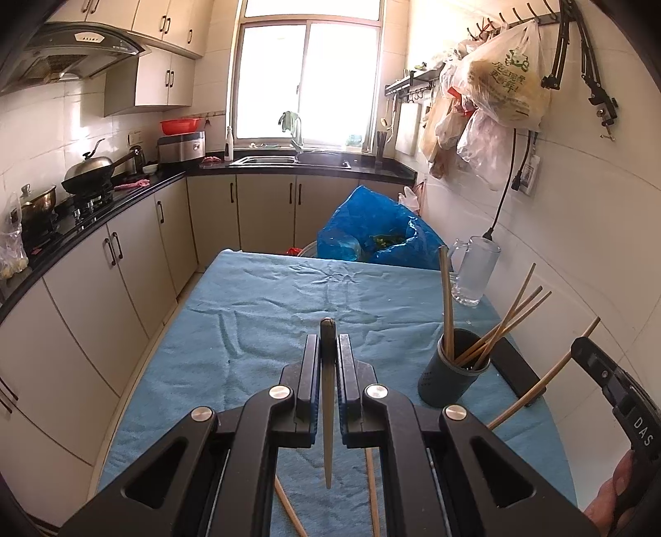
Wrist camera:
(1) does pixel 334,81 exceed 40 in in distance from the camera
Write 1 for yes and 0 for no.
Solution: 1
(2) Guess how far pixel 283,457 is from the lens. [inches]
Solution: Pixel 283,457 sits about 9.8 in away.
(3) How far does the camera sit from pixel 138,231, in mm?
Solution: Looks like 962 mm.
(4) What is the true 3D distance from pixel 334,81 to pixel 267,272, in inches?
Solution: I'd say 71.4 in.
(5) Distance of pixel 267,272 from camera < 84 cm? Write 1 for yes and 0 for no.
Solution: 1
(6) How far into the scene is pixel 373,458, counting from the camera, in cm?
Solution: I'd estimate 25.3 cm.
